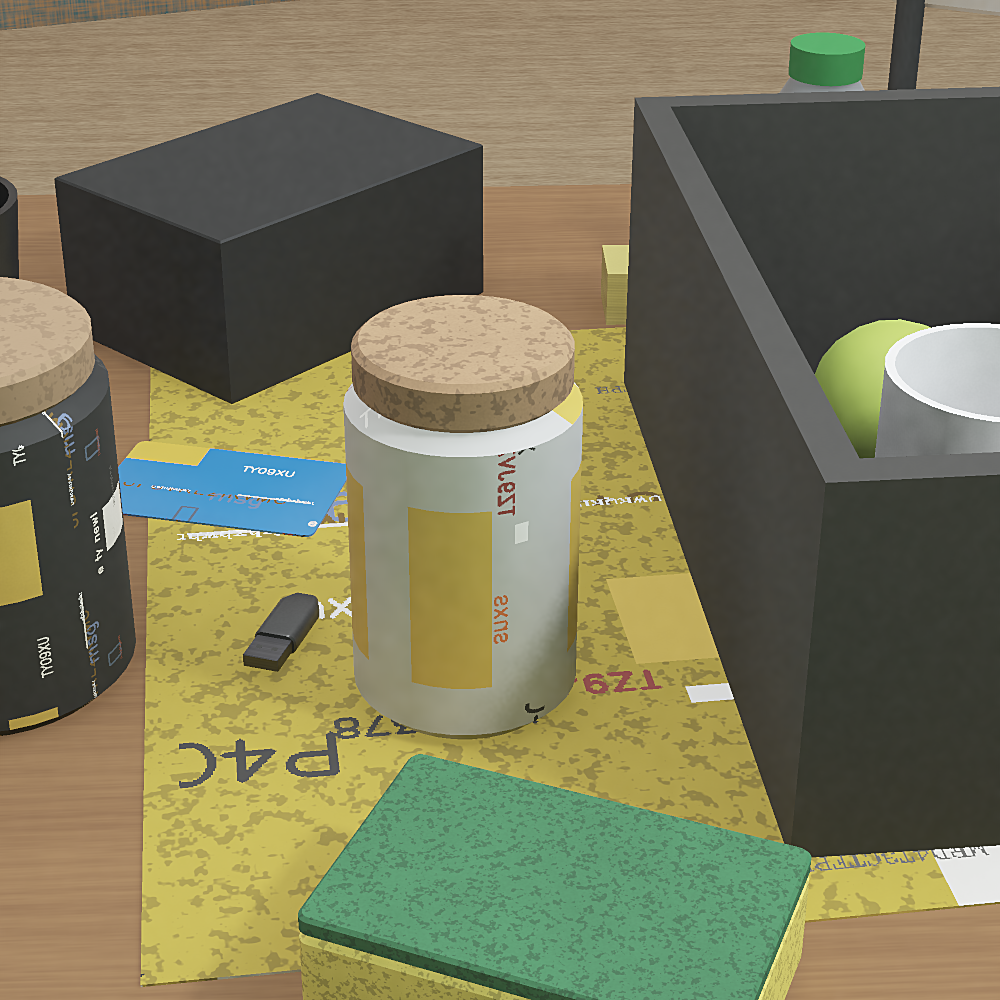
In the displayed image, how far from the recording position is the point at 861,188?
30.48 inches

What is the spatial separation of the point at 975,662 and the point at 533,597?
5.03 inches

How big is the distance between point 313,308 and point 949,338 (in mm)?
282

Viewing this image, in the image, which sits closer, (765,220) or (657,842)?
(657,842)

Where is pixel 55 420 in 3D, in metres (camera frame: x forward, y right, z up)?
(0.570, -0.126, 0.023)

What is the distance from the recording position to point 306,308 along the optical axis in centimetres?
81.3

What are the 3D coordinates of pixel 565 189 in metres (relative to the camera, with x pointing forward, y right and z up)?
(1.010, 0.033, 0.156)

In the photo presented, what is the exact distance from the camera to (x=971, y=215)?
78.4 centimetres

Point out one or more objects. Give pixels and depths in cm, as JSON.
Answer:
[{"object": "box", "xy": [269, 239], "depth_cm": 78.4}, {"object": "USB stick", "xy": [282, 632], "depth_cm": 64.4}]

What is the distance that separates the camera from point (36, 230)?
960 mm

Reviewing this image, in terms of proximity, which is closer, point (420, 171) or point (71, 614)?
point (71, 614)

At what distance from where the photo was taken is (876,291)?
0.80 meters

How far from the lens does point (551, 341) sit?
57.0cm

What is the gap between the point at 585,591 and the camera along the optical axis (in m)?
0.68

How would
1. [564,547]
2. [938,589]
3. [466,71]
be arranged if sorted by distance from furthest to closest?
[466,71], [564,547], [938,589]

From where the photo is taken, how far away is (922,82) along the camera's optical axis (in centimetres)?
364.1

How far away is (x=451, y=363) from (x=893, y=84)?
61.49 inches
